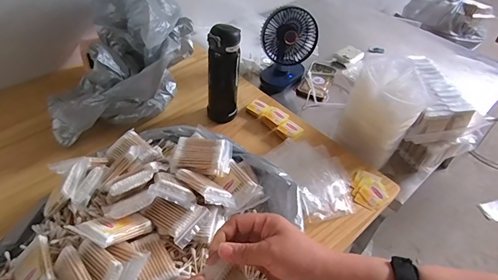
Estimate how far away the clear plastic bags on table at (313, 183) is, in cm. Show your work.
Endpoints: (287, 138), (343, 215)
Real span ~ 18.2 cm
Span in pixels = sqrt((343 - 287)**2 + (215 - 138)**2) = 95 px
Focal length ~ 350 px
Distance from the camera = focal length * real span / span in pixels = 350 * 18.2 / 95 = 67.1 cm
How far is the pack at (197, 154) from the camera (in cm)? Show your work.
Endpoints: (172, 153), (231, 159)
Real span ~ 9.1 cm
Span in pixels = sqrt((231 - 172)**2 + (159 - 153)**2) = 59 px
Distance from the camera = focal length * real span / span in pixels = 350 * 9.1 / 59 = 54.0 cm
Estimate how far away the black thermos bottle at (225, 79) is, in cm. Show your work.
Endpoints: (224, 23), (223, 123)
Real span ~ 20.5 cm
Span in pixels = sqrt((224 - 223)**2 + (123 - 23)**2) = 100 px
Distance from the camera = focal length * real span / span in pixels = 350 * 20.5 / 100 = 71.8 cm
